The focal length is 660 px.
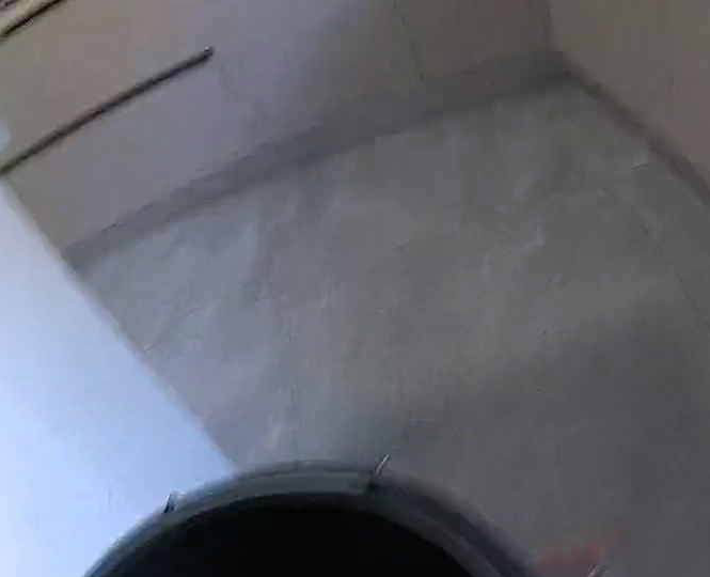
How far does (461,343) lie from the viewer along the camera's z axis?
1.163m

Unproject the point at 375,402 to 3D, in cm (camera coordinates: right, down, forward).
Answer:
(3.5, 19.8, 113.1)

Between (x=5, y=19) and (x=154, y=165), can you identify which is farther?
(x=154, y=165)

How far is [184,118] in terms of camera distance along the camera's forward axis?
1.662m

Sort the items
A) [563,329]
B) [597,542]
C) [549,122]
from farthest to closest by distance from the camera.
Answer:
[549,122] → [563,329] → [597,542]

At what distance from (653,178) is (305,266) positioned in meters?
0.799

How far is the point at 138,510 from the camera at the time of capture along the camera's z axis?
0.649 meters

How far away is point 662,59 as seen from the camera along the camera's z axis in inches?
45.17

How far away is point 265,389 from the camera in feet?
4.081

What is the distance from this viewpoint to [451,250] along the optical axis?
4.462ft

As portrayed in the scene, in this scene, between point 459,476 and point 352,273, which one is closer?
point 459,476

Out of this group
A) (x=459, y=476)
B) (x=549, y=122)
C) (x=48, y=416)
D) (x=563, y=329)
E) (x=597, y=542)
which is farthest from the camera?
(x=549, y=122)

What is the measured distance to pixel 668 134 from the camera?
4.134 feet

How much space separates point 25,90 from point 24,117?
78 millimetres

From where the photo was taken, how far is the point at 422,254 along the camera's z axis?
4.523 ft

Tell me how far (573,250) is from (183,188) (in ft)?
3.546

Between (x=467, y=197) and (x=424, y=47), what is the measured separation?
472 millimetres

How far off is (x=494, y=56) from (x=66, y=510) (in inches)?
61.44

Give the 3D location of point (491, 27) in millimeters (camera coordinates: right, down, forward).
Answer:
(343, -716, 1633)

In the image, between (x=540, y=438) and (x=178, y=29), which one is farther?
(x=178, y=29)

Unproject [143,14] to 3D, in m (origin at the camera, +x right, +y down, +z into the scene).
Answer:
(-0.499, -0.697, 1.451)

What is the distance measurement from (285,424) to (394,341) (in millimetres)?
253

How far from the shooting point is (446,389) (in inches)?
43.25
